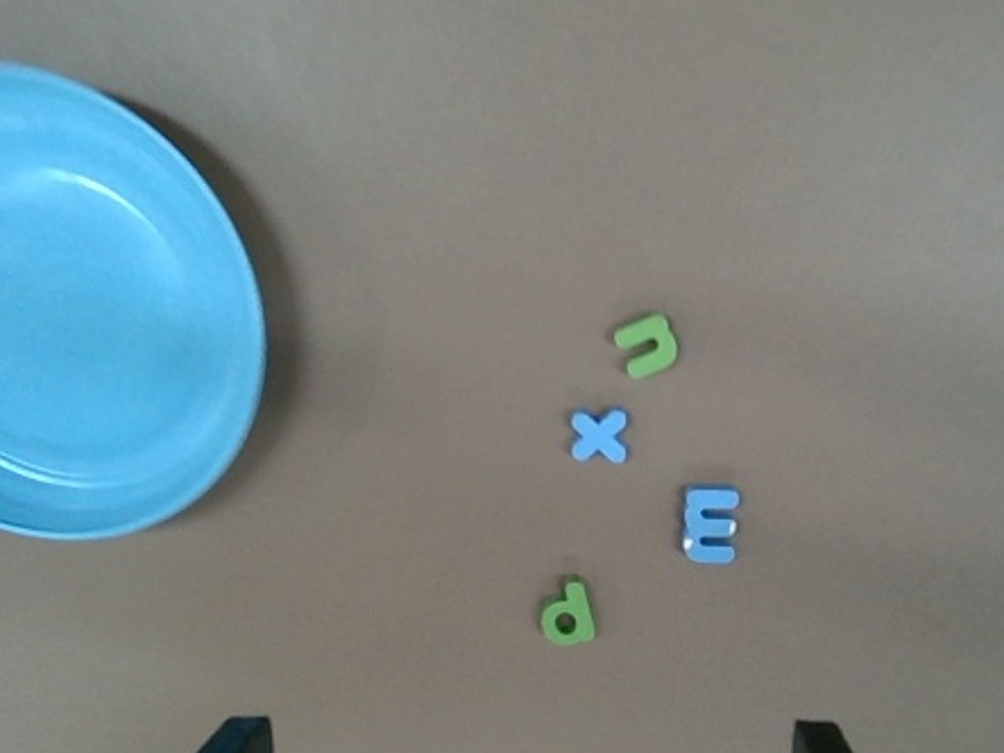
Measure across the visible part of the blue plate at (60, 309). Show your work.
True size: about 19.7 cm
Opposite edges: (60, 78), (60, 536)
Apparent size = 536 - 78 = 458 px
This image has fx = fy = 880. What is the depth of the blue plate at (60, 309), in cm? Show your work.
Distance = focal length * true size / apparent size = 880 * 19.7 / 458 = 37.9 cm
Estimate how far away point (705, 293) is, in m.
0.384
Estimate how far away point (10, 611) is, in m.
0.435
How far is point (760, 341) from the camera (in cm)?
39.0
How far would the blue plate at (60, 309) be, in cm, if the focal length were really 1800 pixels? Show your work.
Distance = focal length * true size / apparent size = 1800 * 19.7 / 458 = 77.4 cm
